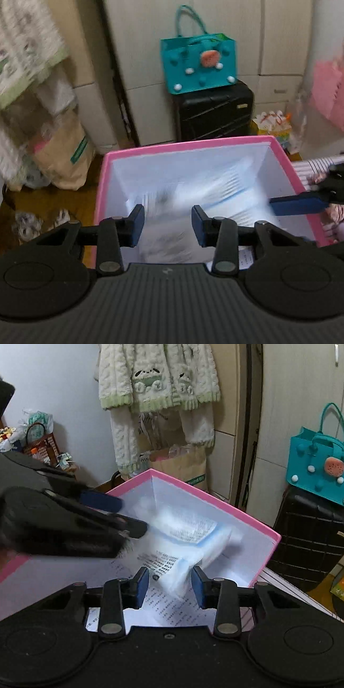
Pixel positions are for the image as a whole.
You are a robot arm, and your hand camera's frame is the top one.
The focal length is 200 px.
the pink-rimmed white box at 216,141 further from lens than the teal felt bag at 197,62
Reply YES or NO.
NO
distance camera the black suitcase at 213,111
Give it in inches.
Depth: 30.6 inches.
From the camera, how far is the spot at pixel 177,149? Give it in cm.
Somewhere near 22.6 centimeters.
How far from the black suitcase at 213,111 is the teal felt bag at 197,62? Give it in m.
That's roughly 0.215 meters.
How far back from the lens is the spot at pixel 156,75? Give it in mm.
It's 845 millimeters away.
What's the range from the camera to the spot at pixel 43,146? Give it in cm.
Close to 79.2 centimeters.
